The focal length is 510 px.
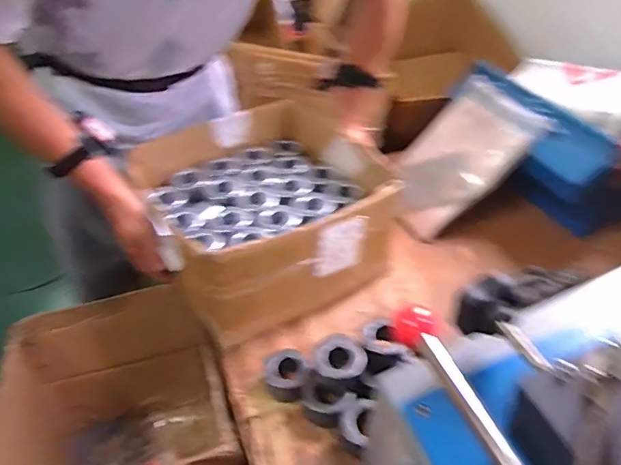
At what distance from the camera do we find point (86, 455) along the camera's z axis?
3.003 feet

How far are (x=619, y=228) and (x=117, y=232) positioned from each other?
801mm

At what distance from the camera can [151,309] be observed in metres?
0.820

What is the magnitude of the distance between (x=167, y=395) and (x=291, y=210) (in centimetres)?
45.2

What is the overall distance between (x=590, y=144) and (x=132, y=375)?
88.1cm

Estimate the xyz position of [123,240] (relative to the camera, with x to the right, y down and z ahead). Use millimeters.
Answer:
(-259, 11, 707)

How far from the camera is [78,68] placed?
772mm

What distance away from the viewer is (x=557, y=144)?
828 millimetres

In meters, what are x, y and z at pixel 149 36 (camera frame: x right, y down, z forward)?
(-0.235, -0.287, 0.745)

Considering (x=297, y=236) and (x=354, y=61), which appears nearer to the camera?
(x=297, y=236)

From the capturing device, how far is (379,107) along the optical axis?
996 mm

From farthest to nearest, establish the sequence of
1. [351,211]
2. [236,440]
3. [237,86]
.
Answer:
1. [237,86]
2. [351,211]
3. [236,440]

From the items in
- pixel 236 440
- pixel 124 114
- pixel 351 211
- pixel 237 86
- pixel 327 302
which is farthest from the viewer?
pixel 237 86

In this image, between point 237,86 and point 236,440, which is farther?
point 237,86

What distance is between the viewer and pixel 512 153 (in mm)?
863

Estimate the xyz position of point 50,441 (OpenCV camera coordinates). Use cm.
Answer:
(-45.4, 36.5, 89.0)

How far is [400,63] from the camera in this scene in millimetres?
1378

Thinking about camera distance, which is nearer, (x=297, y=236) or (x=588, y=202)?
(x=297, y=236)

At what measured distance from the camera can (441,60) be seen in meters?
1.396

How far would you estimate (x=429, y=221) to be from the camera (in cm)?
89.7

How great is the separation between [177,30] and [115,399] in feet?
2.148

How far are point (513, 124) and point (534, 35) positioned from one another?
1.761 ft

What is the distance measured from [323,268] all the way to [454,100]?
18.64 inches
